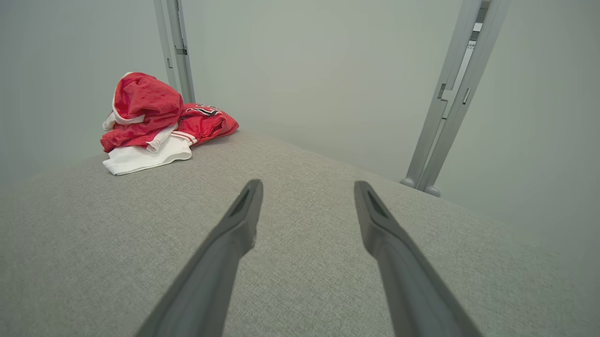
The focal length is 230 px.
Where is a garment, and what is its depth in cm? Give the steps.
Pixel: (140, 123)
Edge pixels: (132, 145), (156, 79)
Size in the image = sqrt((156 - 132)**2 + (145 - 79)**2) = 70 px
Real size ~ 12.2 cm
Depth = focal length * real size / size in the image = 230 * 12.2 / 70 = 40.1 cm
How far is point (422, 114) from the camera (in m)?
0.582
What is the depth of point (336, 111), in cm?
70.6
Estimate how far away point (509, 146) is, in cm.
50.3
